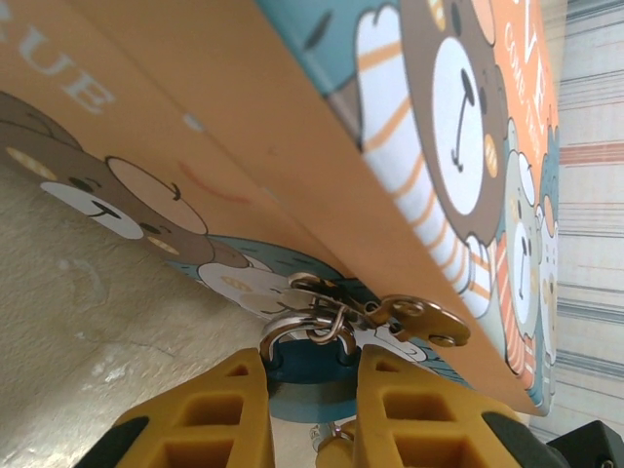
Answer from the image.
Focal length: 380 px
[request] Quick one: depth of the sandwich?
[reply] I don't see any sandwich in this image.
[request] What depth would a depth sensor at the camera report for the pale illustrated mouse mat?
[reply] I'd need a view that shows the pale illustrated mouse mat, and this one doesn't.
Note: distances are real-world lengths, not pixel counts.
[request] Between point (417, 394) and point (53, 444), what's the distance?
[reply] roughly 0.088 metres
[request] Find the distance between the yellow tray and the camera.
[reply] I'd need a view that shows the yellow tray, and this one doesn't.
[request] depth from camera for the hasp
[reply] I'd say 0.070 metres.
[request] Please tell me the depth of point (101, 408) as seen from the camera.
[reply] That's 0.100 metres.
